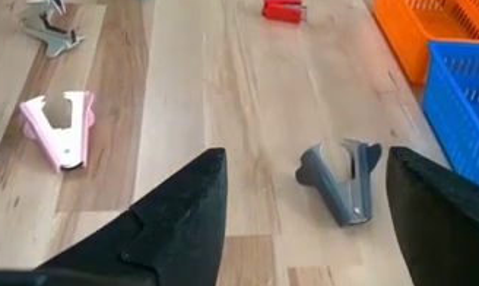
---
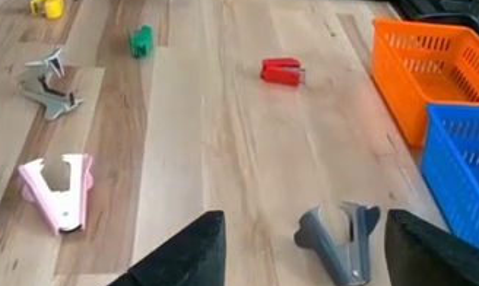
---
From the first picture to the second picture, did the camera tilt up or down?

up

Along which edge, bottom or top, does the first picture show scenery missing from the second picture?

bottom

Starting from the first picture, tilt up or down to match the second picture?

up

